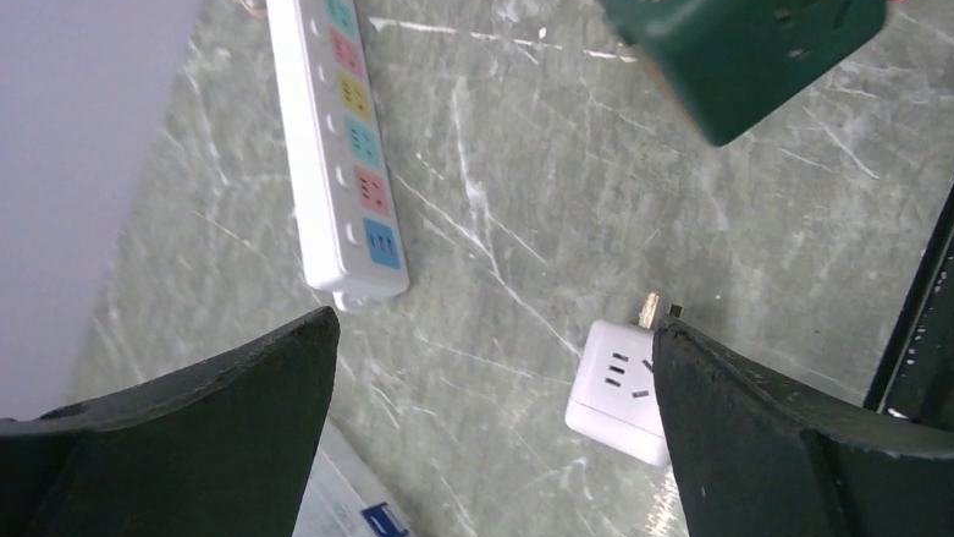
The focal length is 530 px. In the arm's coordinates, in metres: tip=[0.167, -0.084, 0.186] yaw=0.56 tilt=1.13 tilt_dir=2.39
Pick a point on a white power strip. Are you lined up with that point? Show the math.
White power strip: at (354, 263)
Spot straight below the gripper: (624, 338)
Offset right in the image ≈ -0.171 m
Offset up in the image ≈ 0.047 m
Image right, in the arm's axes = (cos(yaw), sin(yaw)) = (cos(0.56), sin(0.56)) = (0.847, 0.531)
Image up, in the arm's axes = (-sin(yaw), cos(yaw)) = (-0.531, 0.847)
Move = offset right · image right + offset up · image up = -0.171 · (0.847, 0.531) + 0.047 · (-0.531, 0.847) = (-0.170, -0.051) m
Target = tip + move = (0.167, -0.084) + (-0.170, -0.051) = (-0.003, -0.135) m
Distance to move = √((-0.170)² + (-0.051)²) = 0.177 m
Lined up (within 0.02 m)? 0.177 ≥ 0.02, so no
